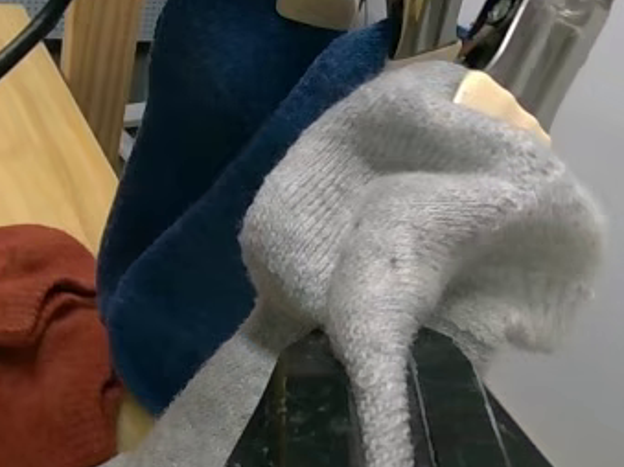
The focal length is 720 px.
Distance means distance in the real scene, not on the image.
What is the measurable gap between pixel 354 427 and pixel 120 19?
451 mm

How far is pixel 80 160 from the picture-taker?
403mm

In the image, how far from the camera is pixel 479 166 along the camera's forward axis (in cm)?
9.1

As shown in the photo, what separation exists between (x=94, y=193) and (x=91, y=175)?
16 mm

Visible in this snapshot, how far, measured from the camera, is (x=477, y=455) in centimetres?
6.5

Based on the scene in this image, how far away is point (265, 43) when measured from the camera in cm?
18.4

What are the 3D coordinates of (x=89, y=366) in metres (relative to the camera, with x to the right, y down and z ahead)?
(-0.092, 0.055, 0.292)

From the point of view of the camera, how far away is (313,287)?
0.09 metres

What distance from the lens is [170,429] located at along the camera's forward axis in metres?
0.11

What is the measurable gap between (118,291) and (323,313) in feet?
0.54

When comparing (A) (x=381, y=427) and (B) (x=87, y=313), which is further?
(B) (x=87, y=313)

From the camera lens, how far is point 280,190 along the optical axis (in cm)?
9.8

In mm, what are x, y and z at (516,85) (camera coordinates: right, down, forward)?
(33, -24, 118)

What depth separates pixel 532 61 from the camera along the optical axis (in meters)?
0.12

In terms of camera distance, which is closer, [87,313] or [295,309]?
[295,309]

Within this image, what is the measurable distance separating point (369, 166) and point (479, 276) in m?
0.02

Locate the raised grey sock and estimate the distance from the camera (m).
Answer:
(418, 227), 0.087 m

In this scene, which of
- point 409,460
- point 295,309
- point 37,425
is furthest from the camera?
point 37,425
